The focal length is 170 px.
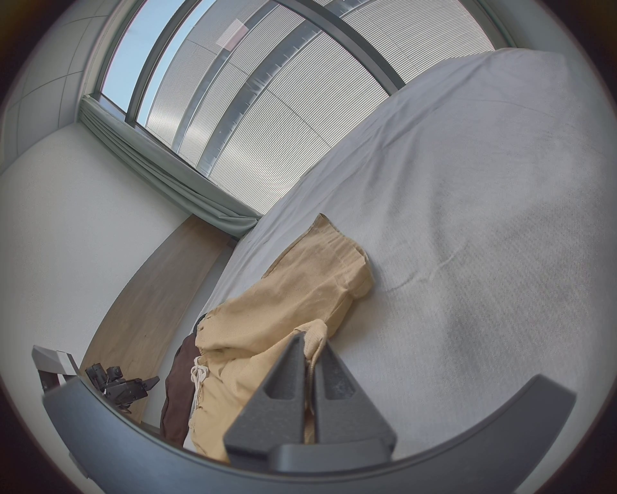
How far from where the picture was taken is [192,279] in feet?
3.153

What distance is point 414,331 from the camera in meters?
0.094

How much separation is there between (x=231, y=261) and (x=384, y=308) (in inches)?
40.49

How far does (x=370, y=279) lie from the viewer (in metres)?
0.125

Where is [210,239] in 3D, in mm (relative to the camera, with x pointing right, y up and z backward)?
(-773, 68, -1213)

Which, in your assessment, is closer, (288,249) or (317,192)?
(288,249)

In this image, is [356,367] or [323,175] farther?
[323,175]

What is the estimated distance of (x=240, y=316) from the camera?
301 mm

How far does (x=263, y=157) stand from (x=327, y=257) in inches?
42.96

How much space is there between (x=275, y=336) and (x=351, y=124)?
1172 millimetres

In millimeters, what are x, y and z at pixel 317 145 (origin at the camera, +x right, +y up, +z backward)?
(69, 667, -982)

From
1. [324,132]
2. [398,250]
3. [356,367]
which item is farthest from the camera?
[324,132]

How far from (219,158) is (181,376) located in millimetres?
1273

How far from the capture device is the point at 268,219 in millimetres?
939

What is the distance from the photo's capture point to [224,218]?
45.69 inches

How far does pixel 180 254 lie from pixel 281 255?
1.041 metres

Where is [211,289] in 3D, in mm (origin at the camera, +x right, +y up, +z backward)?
(-651, -283, -1019)

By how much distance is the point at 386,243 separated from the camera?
0.532ft

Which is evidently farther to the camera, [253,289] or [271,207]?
[271,207]

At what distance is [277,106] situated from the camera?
83.4cm

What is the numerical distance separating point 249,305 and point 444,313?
0.303 m

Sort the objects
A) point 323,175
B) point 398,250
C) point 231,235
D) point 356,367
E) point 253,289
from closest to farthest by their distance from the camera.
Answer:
point 356,367 < point 398,250 < point 253,289 < point 323,175 < point 231,235

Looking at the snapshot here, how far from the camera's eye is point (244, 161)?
105.2 centimetres
